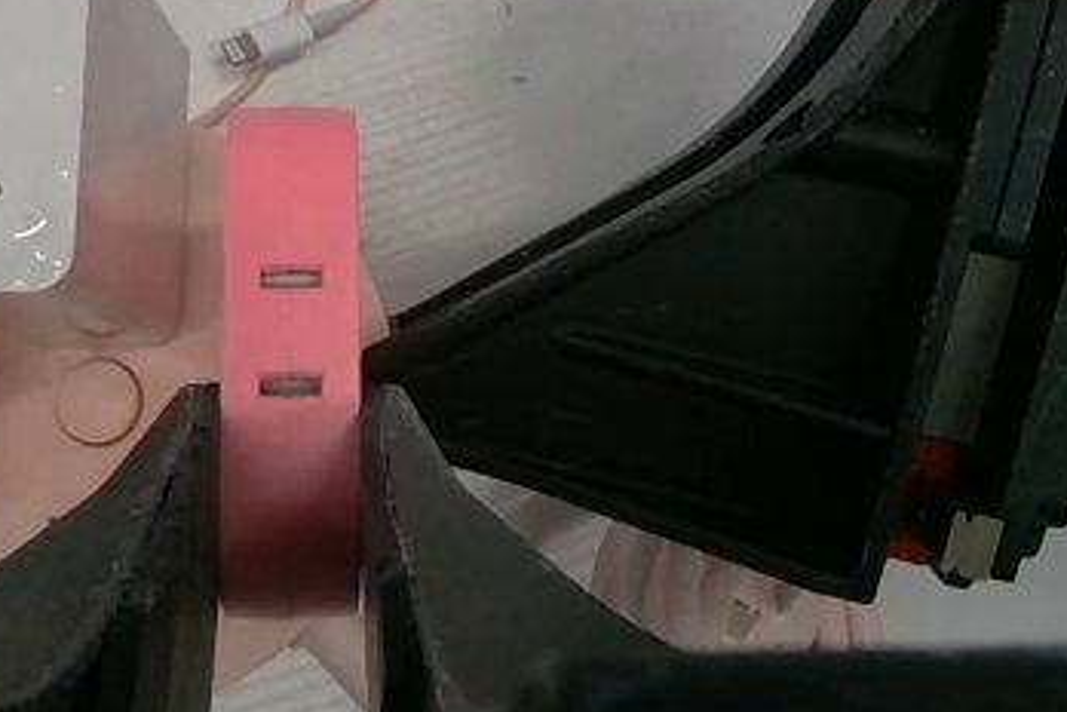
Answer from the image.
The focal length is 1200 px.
(1) Up or down in the image: which way must the red-pink plug at (283, 357) move to reach the white charger at (13, 112)?
Solution: up
(2) Please say whether the red-pink plug at (283, 357) is too wide for gripper fingers that open to 30 mm. Yes or no?
Solution: no
(3) Left or right: which way does the white charger at (13, 112) travel to reach the red-pink plug at (283, 357) in this shot?
Solution: right
